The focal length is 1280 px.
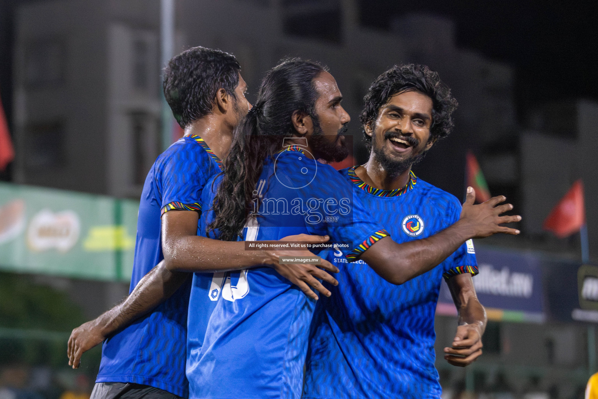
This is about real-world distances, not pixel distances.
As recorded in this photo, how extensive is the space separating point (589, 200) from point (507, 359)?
635cm

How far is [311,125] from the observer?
433 centimetres

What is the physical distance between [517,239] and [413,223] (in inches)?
1208

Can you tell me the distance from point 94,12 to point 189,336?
2111cm

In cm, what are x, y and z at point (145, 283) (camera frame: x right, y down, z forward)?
(-53, 29, 443)

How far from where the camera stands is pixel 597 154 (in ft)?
117

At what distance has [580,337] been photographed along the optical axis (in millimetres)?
33562

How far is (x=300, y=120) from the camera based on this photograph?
14.2 ft

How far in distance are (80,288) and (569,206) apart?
11.6 metres

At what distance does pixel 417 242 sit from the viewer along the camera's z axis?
4.01 metres

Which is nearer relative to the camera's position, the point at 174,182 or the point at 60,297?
the point at 174,182

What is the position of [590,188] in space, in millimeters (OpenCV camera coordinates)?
(7724, -304, 33875)

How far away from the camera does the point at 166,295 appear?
444 centimetres

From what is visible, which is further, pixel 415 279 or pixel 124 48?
pixel 124 48

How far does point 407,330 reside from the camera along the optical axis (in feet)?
15.1

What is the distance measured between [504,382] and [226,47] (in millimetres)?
8652

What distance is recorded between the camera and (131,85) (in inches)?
939

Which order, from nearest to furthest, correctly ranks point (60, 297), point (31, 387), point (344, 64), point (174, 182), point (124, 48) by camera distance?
point (174, 182) → point (31, 387) → point (60, 297) → point (124, 48) → point (344, 64)

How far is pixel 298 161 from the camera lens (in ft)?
13.1

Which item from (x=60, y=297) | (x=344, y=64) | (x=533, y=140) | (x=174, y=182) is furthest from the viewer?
(x=533, y=140)

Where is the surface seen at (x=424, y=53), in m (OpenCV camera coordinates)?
(3.19, -3.71, 32.62)

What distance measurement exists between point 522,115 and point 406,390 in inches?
1307
